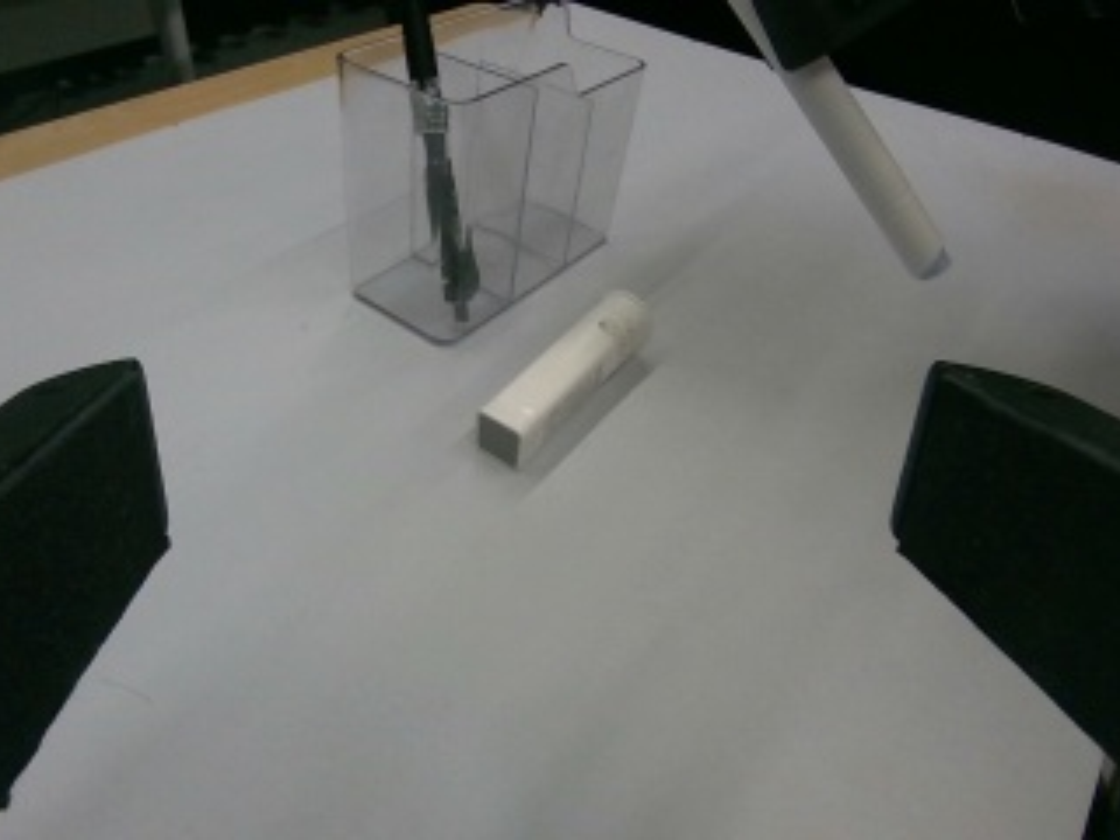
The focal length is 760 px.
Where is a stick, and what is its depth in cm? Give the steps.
Pixel: (565, 379)
Edges: (543, 354), (587, 398)
Size in pixels = sqrt((587 - 543)^2 + (398 - 354)^2) = 62 px
Real size: about 2.3 cm
Distance from the camera = focal length * real size / size in pixels = 760 * 2.3 / 62 = 28.2 cm
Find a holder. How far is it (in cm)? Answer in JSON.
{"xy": [491, 166], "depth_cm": 27.2}
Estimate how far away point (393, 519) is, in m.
0.248
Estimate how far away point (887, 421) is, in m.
0.295
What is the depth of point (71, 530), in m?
0.070
